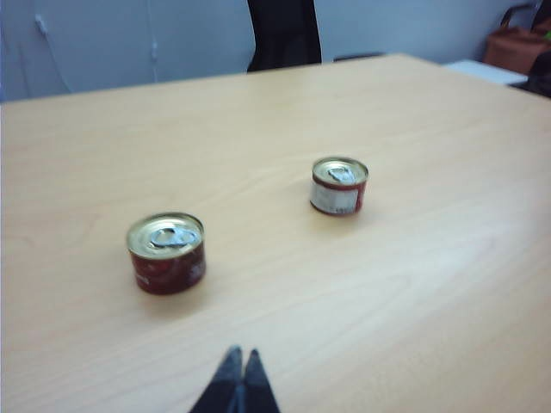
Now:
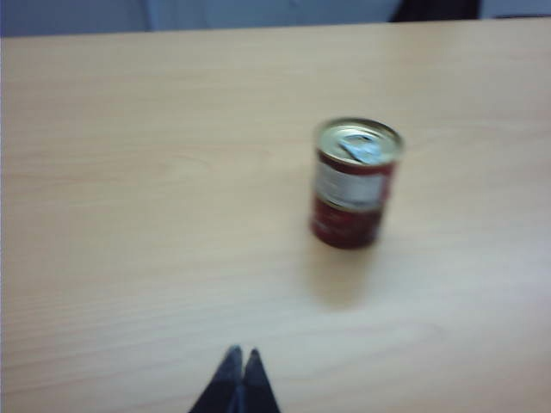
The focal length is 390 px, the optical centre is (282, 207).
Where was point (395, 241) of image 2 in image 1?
[224, 277]
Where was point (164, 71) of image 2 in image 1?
out of view
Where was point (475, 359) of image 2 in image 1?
[290, 370]
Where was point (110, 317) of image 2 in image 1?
out of view
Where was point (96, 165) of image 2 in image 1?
out of view
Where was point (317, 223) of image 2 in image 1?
[140, 277]
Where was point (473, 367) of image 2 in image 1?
[288, 379]
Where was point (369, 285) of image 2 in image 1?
[197, 326]
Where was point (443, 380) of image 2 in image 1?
hidden
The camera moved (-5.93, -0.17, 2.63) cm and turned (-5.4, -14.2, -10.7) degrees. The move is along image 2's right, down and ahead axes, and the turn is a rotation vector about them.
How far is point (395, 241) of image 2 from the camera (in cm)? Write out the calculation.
Match in image 1: (224, 277)
Lens distortion: small
With the camera's turn undone = (224, 277) rotated by (5.4, 14.2, 10.7) degrees = (312, 236)
Parallax in x = 312 - 395 = -83 px
Pixels from centre = 312 - 282 = 30 px
Depth = (focal length · move right - pixels from centre · move ahead) / parallax = (390 · (-5.93) - 30 · 2.63) / (-83) = (-2312.7 - 78.9) / (-83) = -2391.6 / (-83) = 28.8 cm
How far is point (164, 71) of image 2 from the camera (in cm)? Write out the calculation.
Match in image 1: out of view, so can't triangulate
Estimated depth ≈ 51.5 cm
